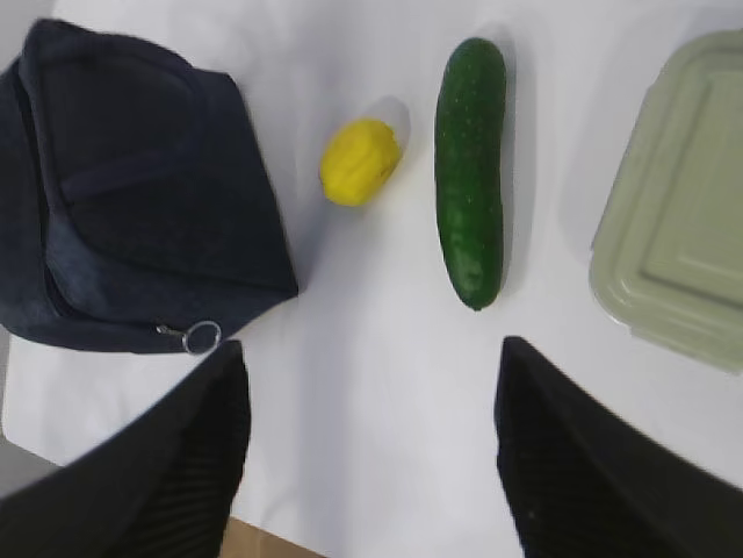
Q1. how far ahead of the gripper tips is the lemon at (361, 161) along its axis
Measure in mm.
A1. About 284 millimeters along the axis.

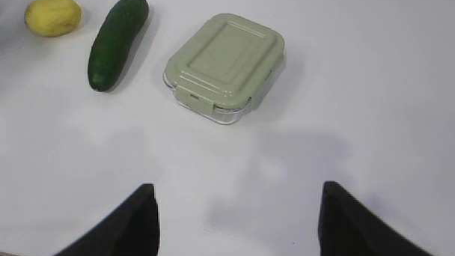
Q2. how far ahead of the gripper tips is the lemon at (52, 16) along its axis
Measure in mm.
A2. About 373 millimeters along the axis.

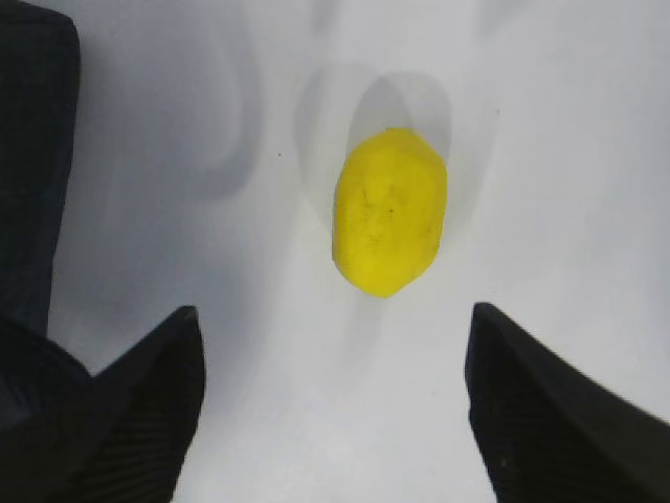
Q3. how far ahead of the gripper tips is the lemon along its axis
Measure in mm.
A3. About 79 millimeters along the axis.

